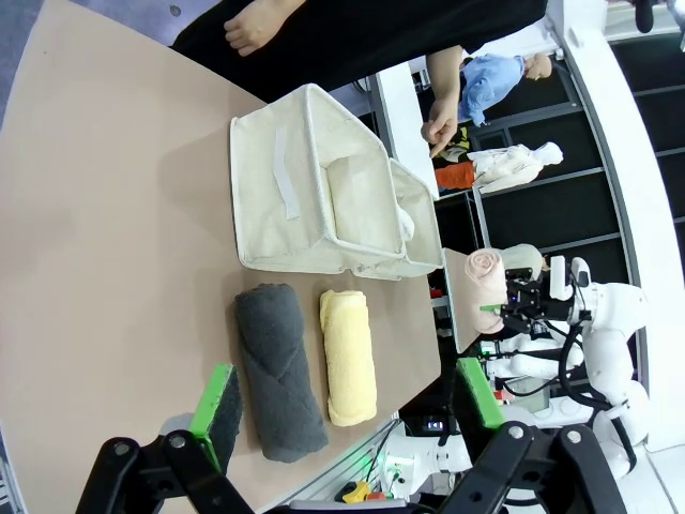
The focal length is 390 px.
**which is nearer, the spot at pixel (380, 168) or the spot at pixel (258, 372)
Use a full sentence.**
Between the spot at pixel (258, 372) and the spot at pixel (380, 168), the nearer to the camera turns out to be the spot at pixel (258, 372).

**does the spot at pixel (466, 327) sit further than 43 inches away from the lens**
yes

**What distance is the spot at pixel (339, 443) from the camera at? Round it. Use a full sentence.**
The distance from the camera to the spot at pixel (339, 443) is 24 inches.

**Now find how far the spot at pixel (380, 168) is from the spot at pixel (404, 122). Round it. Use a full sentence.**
Between the spot at pixel (404, 122) and the spot at pixel (380, 168), the distance is 34 inches.

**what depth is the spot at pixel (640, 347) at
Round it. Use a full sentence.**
The estimated depth of the spot at pixel (640, 347) from the camera is 129 inches.

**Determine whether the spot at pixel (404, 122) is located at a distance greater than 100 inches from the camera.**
no

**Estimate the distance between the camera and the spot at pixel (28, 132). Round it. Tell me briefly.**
The spot at pixel (28, 132) sits 10 inches from the camera.

